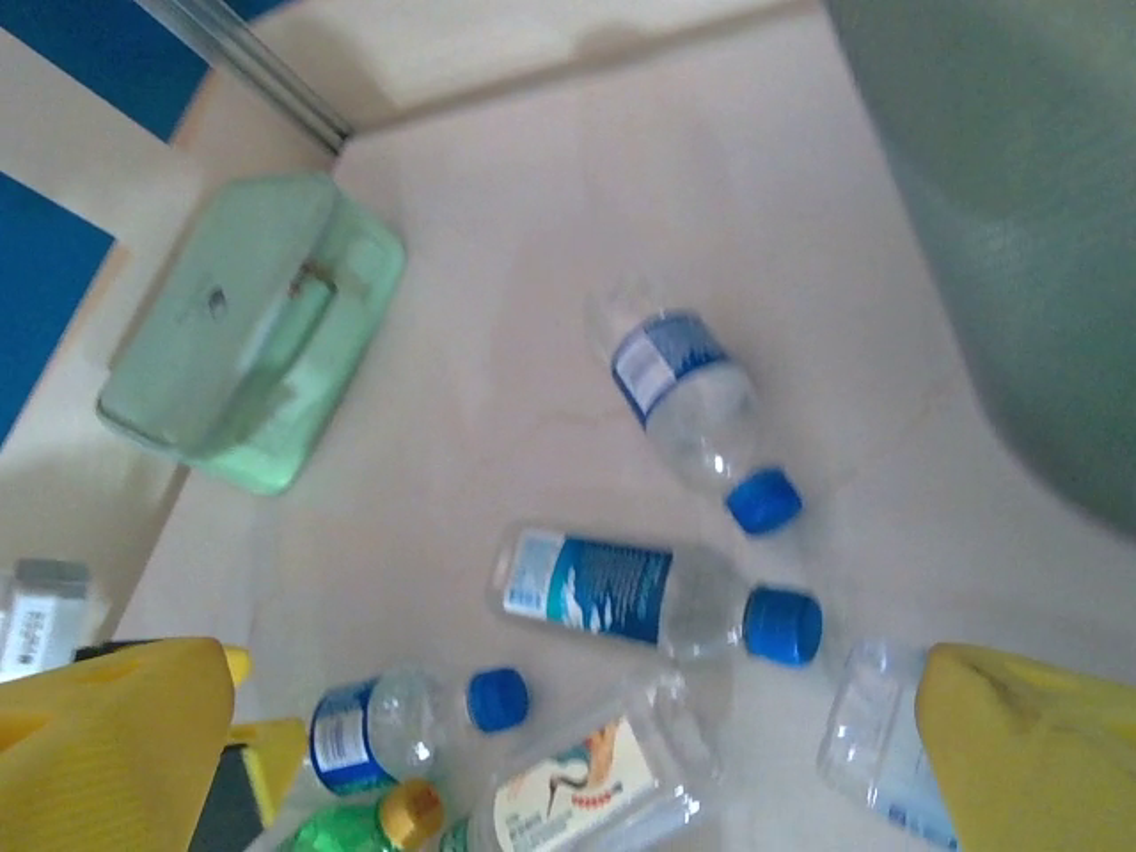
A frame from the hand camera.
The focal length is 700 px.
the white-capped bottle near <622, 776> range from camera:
264mm
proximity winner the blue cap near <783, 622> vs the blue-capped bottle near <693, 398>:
the blue cap
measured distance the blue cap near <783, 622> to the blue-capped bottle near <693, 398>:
106mm
